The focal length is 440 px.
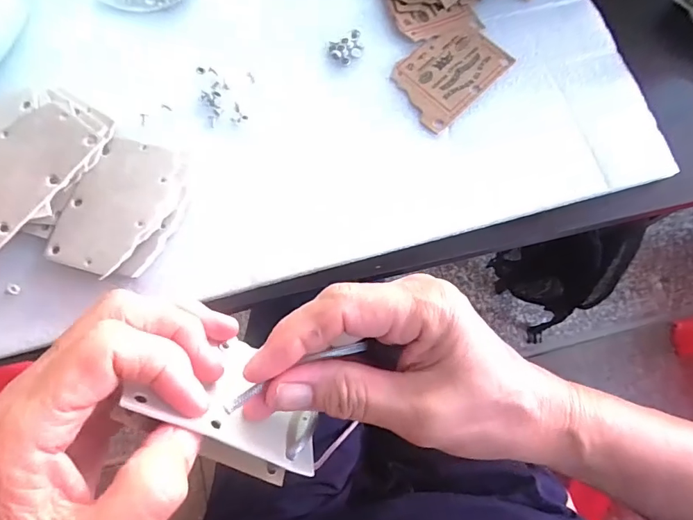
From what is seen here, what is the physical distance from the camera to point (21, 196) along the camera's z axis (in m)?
0.251

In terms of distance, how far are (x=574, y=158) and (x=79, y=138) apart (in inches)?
11.82

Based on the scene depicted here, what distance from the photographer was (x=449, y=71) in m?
0.297

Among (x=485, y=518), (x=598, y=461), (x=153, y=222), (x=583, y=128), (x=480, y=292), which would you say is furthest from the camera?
(x=480, y=292)

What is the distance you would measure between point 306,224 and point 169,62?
14.6 cm

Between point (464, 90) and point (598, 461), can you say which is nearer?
point (598, 461)

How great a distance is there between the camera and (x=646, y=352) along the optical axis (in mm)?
984

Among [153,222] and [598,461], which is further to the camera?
[153,222]

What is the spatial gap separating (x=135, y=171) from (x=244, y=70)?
0.099 meters

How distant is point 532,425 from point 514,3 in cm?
28.2

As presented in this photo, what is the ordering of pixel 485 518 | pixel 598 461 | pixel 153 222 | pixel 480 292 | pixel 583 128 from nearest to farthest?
1. pixel 598 461
2. pixel 153 222
3. pixel 583 128
4. pixel 485 518
5. pixel 480 292

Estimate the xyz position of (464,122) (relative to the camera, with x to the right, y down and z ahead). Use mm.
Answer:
(76, -89, 287)

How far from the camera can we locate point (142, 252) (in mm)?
259

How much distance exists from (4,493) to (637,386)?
3.713ft

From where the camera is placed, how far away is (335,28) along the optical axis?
307 millimetres

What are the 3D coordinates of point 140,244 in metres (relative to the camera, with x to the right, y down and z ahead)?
(-0.119, -0.009, 0.258)

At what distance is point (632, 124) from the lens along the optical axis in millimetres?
288

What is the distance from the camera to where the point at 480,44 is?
0.303m

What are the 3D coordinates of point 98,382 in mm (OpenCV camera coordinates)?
(-83, 41, 149)

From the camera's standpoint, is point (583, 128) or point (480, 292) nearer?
point (583, 128)

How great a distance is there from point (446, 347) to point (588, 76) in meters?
0.235

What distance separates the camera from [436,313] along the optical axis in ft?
0.572

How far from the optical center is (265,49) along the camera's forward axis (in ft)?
0.998
